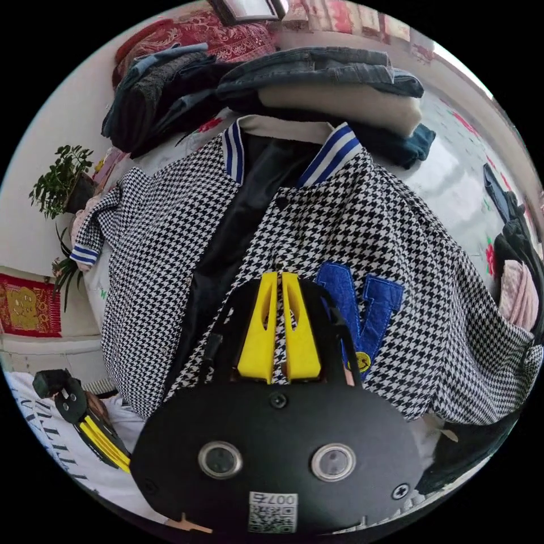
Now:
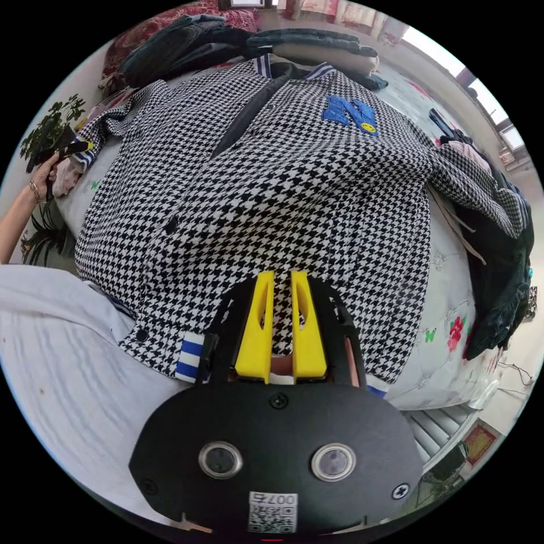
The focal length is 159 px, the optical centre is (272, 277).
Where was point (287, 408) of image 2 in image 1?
on the gripper
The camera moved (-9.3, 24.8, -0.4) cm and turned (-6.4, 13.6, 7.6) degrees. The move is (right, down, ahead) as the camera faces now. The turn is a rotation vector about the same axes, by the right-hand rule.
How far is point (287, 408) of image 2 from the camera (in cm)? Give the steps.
Match in image 1: it moves with the camera, so can't triangulate
Depth by eye: about 4.2 cm
